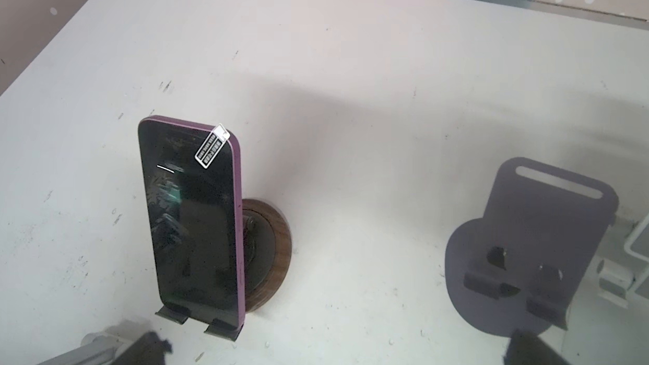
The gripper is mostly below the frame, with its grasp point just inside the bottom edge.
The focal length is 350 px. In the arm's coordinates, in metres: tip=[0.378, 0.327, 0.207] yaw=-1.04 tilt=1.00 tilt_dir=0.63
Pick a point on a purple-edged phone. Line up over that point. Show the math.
Purple-edged phone: pixel (189, 154)
Where the gripper would land: (379, 363)
Gap right in the image ~ -0.106 m
Gap up in the image ~ 0.103 m
Image right, in the arm's axes = (cos(yaw), sin(yaw)) = (cos(-1.04), sin(-1.04)) = (0.506, -0.862)
Image up, in the arm's axes = (-sin(yaw), cos(yaw)) = (0.862, 0.506)
Move = gap right * image right + gap up * image up = -0.106 * (0.506, -0.862) + 0.103 * (0.862, 0.506) = (0.035, 0.143) m
Goal = tip + move = (0.378, 0.327) + (0.035, 0.143) = (0.413, 0.470) m
Distance to move = sqrt(0.035**2 + 0.143**2) = 0.147 m
Lined up before moving (within 0.02 m)? 0.147 >= 0.02, so no
